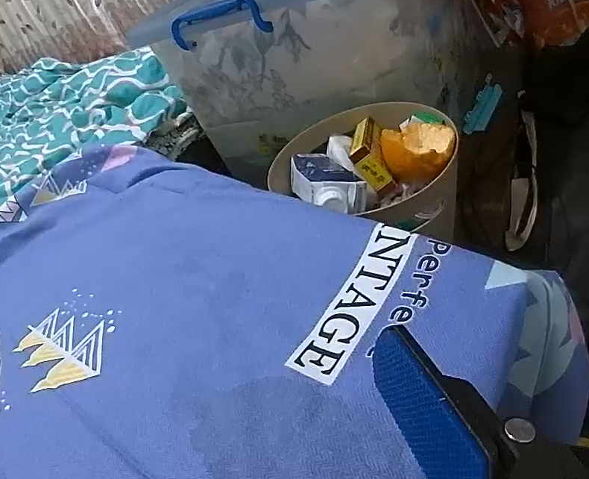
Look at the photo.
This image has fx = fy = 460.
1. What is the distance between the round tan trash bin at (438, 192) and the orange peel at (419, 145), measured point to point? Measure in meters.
Roughly 0.062 meters in a straight line.
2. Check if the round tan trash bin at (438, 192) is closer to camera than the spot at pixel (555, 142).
yep
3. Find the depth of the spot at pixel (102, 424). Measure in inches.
I'd say 11.5 inches.
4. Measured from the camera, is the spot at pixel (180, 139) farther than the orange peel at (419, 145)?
yep
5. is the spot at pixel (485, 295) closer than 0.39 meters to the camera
yep
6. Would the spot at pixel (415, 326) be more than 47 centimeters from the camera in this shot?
nope
